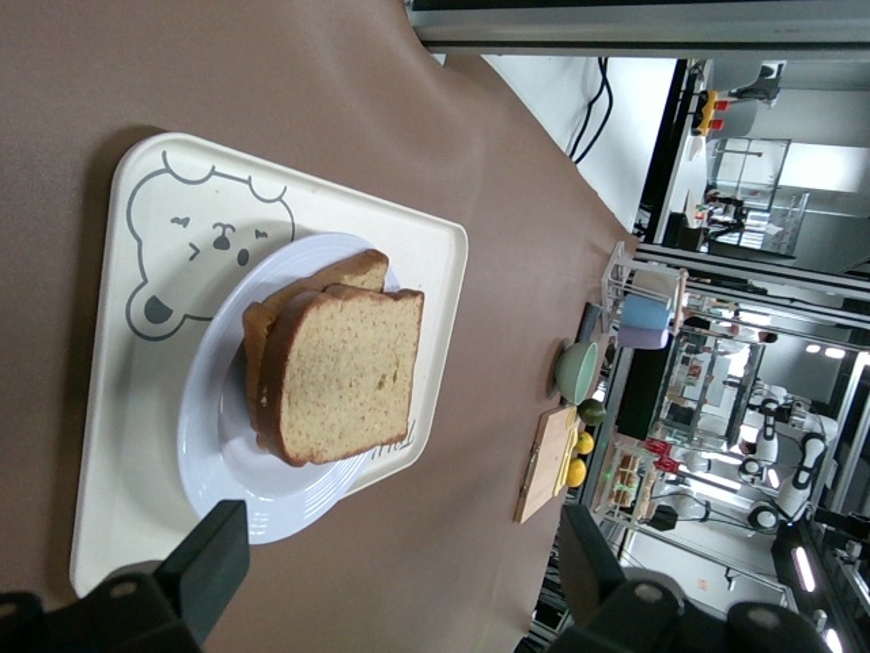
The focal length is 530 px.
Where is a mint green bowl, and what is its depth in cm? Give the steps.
Location: (578, 361)
Edge pixels: (564, 397), (586, 342)
Apparent span = √((586 - 564)² + (397 - 342)²) = 59 px
Actual span ≈ 12.0 cm
Distance = focal length · actual span / apparent span = 530 · 12.0 / 59 = 107.8 cm
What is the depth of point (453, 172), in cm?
52.5
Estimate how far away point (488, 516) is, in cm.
92.3
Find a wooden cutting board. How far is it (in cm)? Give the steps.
Location: (548, 452)
Edge pixels: (531, 514), (561, 408)
Apparent span = √((561 - 531)² + (514 - 408)²) = 110 px
Actual span ≈ 24.1 cm
Distance = focal length · actual span / apparent span = 530 · 24.1 / 110 = 116.1 cm
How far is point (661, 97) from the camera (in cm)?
132.4
